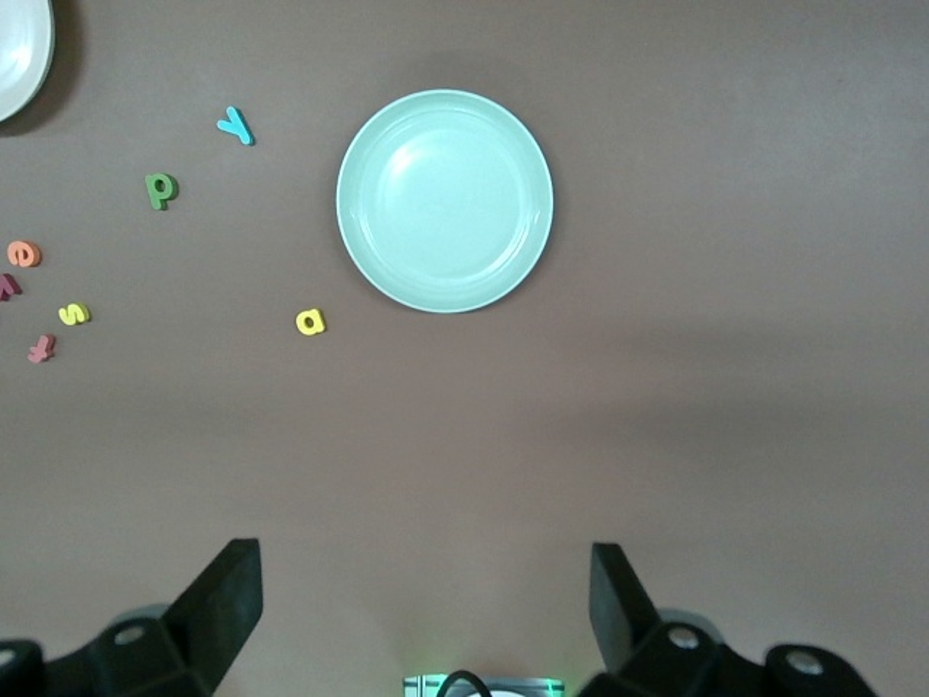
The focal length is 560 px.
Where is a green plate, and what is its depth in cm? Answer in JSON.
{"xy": [444, 201], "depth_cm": 53.2}
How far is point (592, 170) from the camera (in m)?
0.53
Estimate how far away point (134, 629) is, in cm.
10.8
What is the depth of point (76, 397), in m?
0.59
